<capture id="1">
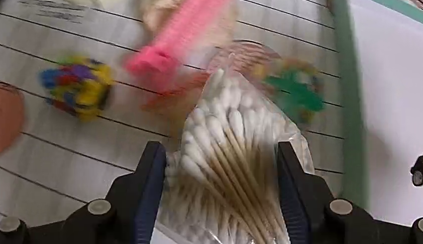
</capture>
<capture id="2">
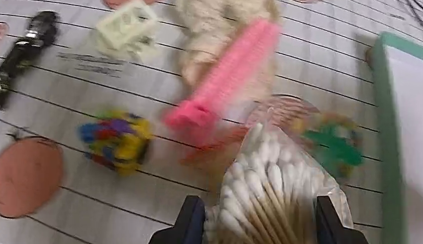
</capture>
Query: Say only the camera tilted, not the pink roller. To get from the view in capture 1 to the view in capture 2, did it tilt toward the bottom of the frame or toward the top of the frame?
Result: toward the top of the frame
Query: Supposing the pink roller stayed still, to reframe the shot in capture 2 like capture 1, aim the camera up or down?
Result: down
